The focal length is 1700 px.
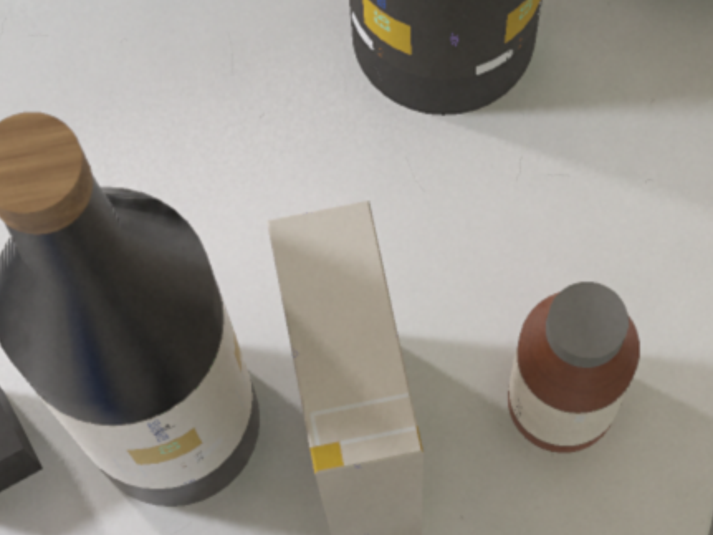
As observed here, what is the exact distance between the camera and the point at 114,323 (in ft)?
1.761

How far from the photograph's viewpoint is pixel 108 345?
0.543 meters

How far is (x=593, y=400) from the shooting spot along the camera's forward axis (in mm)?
659

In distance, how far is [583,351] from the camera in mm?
630

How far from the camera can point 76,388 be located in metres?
0.558

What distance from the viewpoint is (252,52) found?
80.7cm

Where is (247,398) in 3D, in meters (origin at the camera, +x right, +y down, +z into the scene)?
(-0.045, 0.053, 0.694)

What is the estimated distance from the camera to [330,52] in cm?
80.6

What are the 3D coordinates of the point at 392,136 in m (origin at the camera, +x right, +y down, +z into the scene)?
(0.017, -0.061, 0.791)

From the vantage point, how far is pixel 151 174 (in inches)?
31.05

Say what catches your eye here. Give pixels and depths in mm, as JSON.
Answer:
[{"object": "bottle", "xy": [573, 366], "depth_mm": 645}]
